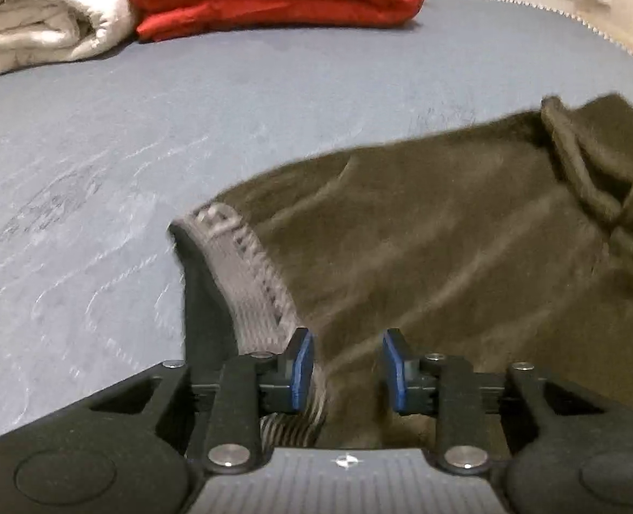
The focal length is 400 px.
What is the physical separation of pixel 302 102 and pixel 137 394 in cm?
43.8

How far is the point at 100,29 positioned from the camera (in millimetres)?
571

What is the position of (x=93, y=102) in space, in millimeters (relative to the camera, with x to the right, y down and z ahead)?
(-325, -215, 484)

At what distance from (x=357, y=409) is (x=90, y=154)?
386mm

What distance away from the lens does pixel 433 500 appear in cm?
5.1

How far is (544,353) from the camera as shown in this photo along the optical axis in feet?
0.726

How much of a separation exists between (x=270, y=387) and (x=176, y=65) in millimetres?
613

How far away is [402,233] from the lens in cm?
29.7

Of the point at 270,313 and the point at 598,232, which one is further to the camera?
the point at 598,232

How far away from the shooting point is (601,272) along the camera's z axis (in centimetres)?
26.2

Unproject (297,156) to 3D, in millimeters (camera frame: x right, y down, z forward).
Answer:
(-19, -96, 379)

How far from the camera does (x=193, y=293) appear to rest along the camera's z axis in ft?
0.841

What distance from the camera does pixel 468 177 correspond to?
0.352 metres

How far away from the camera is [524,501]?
46 millimetres

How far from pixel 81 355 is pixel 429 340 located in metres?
0.224

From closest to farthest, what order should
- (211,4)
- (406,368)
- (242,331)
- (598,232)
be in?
(406,368)
(242,331)
(598,232)
(211,4)

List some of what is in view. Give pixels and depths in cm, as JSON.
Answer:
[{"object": "grey mattress", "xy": [91, 160], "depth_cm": 38.2}, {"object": "grey elastic waistband", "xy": [237, 247], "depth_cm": 26.7}]

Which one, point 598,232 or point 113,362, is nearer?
point 113,362
